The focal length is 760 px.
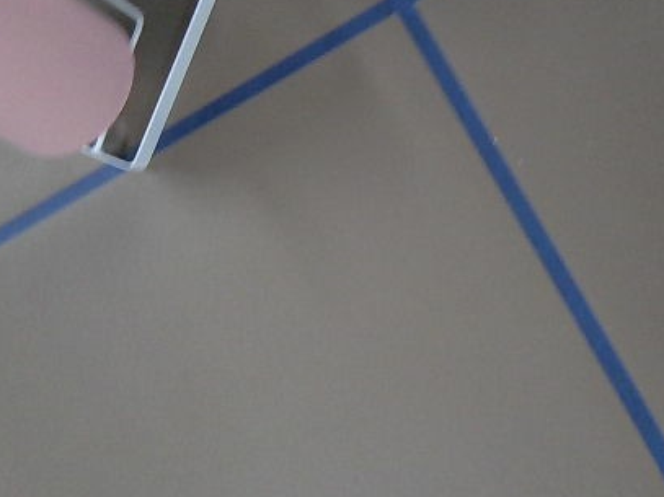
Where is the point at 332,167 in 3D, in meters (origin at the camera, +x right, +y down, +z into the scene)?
(0.000, -0.043, 0.397)

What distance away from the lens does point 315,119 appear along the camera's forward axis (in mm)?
397

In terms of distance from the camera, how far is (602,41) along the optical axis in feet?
1.19

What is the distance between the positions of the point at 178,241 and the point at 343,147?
104mm

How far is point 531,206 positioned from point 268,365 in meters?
0.16

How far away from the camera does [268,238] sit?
1.337ft

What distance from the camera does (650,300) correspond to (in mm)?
367

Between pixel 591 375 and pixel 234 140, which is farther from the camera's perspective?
pixel 234 140

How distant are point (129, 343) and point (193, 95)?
141 mm

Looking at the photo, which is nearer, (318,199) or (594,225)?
(594,225)

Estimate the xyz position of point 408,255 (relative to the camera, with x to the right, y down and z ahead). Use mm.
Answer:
(40, 3, 392)

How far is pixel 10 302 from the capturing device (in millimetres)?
443

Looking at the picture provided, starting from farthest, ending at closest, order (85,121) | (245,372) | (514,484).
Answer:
(245,372) → (514,484) → (85,121)

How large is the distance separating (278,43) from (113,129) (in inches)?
4.10

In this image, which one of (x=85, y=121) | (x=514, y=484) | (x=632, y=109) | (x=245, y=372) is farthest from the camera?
(x=245, y=372)

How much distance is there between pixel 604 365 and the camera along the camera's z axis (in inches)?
14.73

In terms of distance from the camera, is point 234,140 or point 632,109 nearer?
point 632,109

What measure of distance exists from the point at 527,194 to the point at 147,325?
21.7 centimetres

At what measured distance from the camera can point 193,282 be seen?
0.42 meters

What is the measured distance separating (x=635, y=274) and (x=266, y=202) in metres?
0.19

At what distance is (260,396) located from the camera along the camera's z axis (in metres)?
0.41

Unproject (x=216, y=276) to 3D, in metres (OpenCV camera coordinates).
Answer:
(-0.062, 0.015, 0.415)

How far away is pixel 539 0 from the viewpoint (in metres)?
0.37
